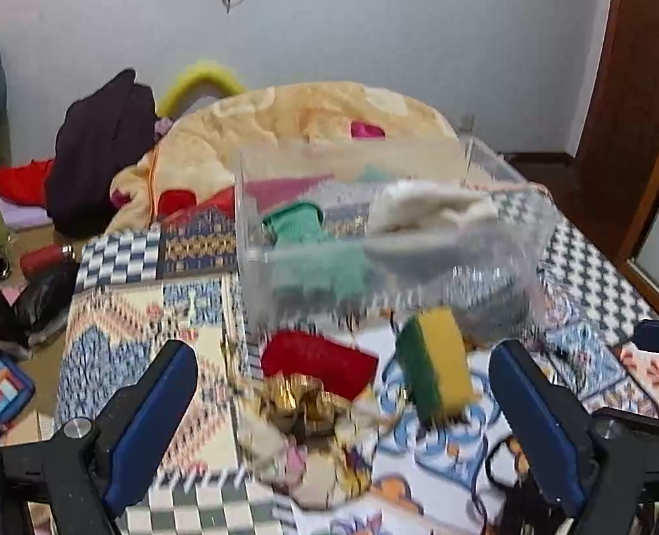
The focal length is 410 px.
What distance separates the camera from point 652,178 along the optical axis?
1093mm

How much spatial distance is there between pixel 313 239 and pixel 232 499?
21.2 centimetres

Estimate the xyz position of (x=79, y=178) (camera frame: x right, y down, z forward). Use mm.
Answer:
(-534, -179, 727)

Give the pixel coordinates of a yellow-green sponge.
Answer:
(436, 363)

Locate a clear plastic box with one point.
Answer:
(390,232)

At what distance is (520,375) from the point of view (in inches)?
3.62

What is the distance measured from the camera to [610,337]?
0.288m

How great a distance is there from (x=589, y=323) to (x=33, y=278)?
0.847 metres

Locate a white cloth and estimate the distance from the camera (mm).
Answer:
[430, 213], 321 mm

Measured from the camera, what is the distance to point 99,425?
0.073 metres

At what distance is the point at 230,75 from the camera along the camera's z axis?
1.453 meters

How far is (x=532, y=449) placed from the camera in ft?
0.261

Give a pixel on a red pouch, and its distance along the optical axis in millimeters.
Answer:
(321, 360), 241 millimeters

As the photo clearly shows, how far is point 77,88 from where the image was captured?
4.232 ft

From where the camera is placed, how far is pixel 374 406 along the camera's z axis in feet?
0.769

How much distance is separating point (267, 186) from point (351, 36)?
1.412 meters

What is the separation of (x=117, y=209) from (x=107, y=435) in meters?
0.738

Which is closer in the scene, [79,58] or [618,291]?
[618,291]

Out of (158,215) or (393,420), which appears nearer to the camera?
(393,420)

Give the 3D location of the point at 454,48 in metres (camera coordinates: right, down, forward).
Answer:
(0.580, -1.016, 1.619)

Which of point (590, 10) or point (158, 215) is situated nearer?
point (158, 215)

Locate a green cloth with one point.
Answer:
[308, 239]
